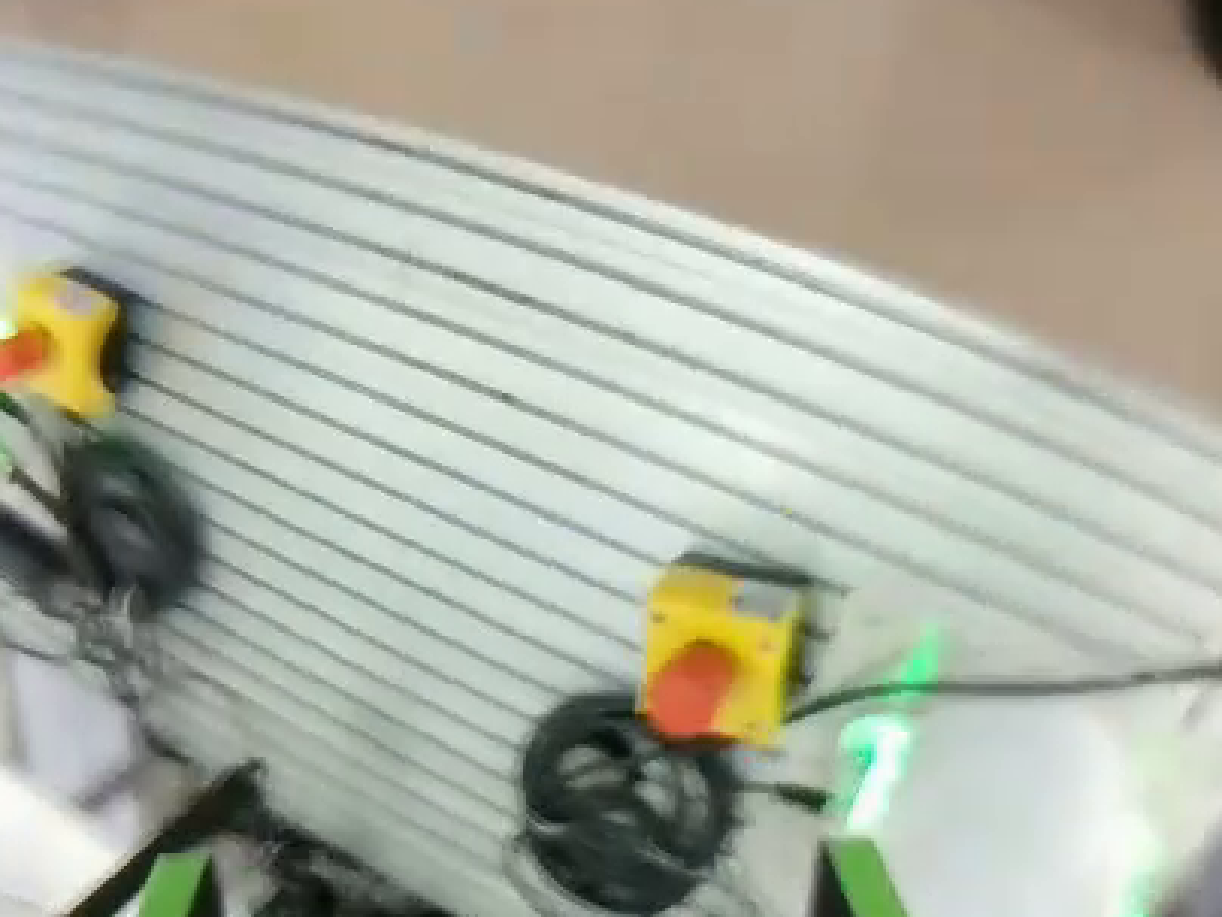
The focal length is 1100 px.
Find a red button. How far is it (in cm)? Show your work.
Position in the image: (694, 682)
Opposite edges: (669, 738), (708, 642)
Size in the image = √((708 - 669)² + (738 - 642)²) = 104 px
Physical size ≈ 5.1 cm
Depth = focal length × physical size / size in the image = 1100 × 5.1 / 104 = 53.9 cm
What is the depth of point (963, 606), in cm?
52.9
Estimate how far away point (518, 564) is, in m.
0.66
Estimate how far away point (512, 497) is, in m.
0.64
